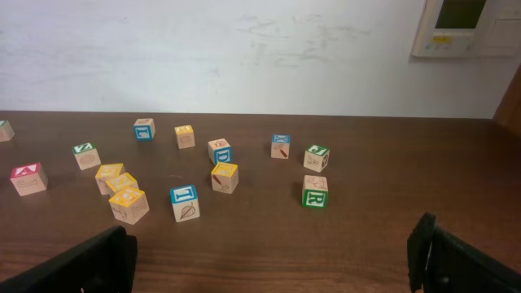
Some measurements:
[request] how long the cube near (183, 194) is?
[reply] Around 4.1cm.
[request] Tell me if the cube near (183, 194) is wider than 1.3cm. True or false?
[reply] True.
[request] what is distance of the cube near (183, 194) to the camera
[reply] Around 32.4cm.
